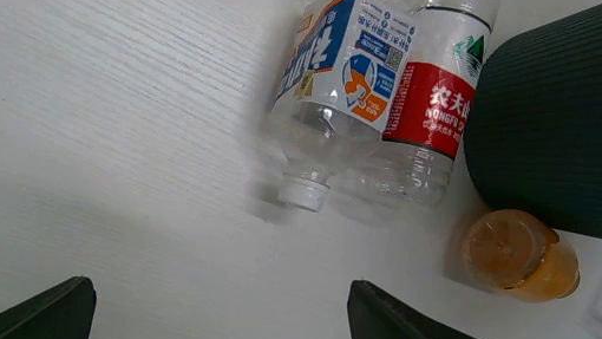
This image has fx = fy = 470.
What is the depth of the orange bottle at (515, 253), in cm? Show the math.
Real size ≈ 9.8 cm
Endpoints: (469, 230), (578, 284)
Size in the image = sqrt((578 - 469)^2 + (284 - 230)^2) = 122 px
Depth = focal length * real size / size in the image = 470 * 9.8 / 122 = 37.8 cm
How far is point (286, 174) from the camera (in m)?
0.298
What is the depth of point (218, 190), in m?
0.319
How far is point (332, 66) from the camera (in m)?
0.267
